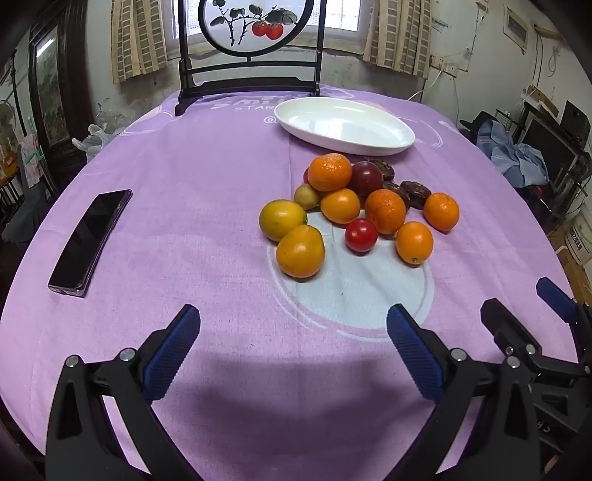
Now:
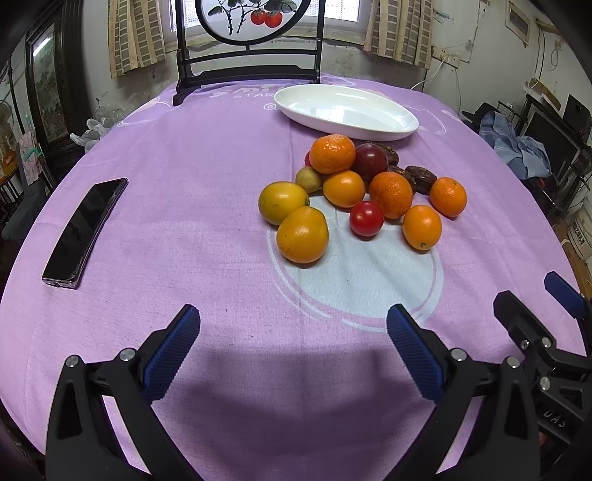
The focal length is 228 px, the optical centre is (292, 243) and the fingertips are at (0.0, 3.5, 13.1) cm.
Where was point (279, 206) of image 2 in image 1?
[279, 224]
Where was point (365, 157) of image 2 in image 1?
[360, 175]
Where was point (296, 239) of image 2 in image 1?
[295, 256]
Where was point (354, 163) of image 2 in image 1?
[350, 181]
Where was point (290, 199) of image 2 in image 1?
[289, 218]
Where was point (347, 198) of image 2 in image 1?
[343, 215]
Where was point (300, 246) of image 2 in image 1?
[298, 262]
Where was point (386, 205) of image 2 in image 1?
[380, 222]
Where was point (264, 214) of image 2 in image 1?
[264, 230]
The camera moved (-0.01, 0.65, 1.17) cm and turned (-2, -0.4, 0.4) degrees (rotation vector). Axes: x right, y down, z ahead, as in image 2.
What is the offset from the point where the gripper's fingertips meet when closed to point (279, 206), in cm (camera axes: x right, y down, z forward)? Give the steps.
In image 1: (279, 224)
Lens distortion: small
Without the rotation = (279, 224) rotated by (2, 0.4, -0.4) degrees = (280, 216)
Shift in y = 216 - 206 = 10 px
Pixels from centre = 216 - 243 = -27 px
Depth = (focal length * move down - pixels from centre * move ahead) / shift = (228 * 0.65 - (-27) * 1.17) / 10 = (148.2 - (-31.59)) / 10 = 179.79 / 10 = 18.0 cm
Right of the camera = (x - centre x) * depth / focal length = (279 - 292) * 18.0 / 228 = -1.0 cm
Down from the camera = (y - centre y) * depth / focal length = (206 - 243) * 18.0 / 228 = -2.9 cm
From the fingertips = (right, down, depth) - fingertips = (-1.0, -2.9, 18.0) - (0.0, 3.5, 13.1) = (-1.0, -6.4, 4.9) cm
Would the fingertips close on that exact spot? no
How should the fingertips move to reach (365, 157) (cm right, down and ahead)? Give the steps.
In image 1: (360, 175)
Lens distortion: small
Without the rotation = (360, 175) rotated by (2, 0.4, -0.4) degrees = (362, 166)
Shift in y = 166 - 157 = 9 px, too small to triangulate
Depth: about 19.8 cm
Right of the camera: about 6.9 cm
Down from the camera: about -8.1 cm
From the fingertips = (right, down, depth) - fingertips = (6.9, -8.1, 19.8) - (0.0, 3.5, 13.1) = (6.9, -11.6, 6.7) cm
Would the fingertips close on that exact spot? no
